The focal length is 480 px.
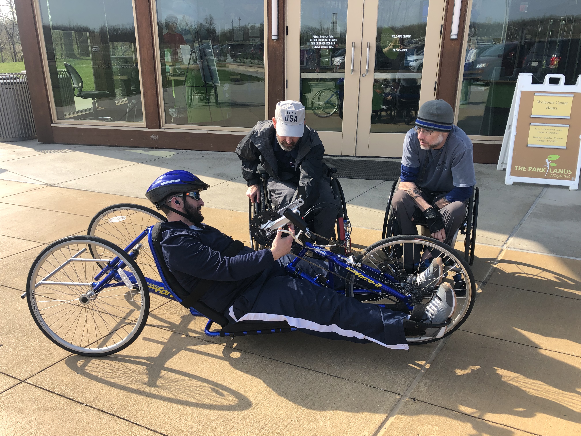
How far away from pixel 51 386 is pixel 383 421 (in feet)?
5.77

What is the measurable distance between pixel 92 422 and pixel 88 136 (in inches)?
282

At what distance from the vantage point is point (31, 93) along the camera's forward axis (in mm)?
8562

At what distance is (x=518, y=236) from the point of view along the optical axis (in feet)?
14.9

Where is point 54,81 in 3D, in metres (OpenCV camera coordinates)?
(-4.24, -2.46, 8.61)

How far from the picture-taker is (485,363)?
274 cm

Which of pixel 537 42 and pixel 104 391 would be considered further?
pixel 537 42

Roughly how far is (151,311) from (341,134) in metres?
4.70

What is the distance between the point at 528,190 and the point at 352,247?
9.61 ft

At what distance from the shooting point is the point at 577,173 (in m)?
5.96

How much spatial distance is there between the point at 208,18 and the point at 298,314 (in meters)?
6.27

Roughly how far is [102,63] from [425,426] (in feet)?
27.0

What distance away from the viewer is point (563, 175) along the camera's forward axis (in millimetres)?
5984

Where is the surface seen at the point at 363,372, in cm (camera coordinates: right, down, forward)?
(41, 87, 268)

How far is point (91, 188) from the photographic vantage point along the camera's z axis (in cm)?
615

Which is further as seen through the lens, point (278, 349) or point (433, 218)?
point (433, 218)

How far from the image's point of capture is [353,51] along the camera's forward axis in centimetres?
688

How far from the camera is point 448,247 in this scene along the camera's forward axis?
282 centimetres

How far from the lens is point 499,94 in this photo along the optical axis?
681cm

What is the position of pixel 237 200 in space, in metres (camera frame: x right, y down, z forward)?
(-0.63, -0.20, 5.64)

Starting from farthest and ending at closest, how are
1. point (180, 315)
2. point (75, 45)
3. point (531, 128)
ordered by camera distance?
point (75, 45) → point (531, 128) → point (180, 315)

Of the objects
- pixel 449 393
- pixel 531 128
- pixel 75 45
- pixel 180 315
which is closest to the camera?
pixel 449 393
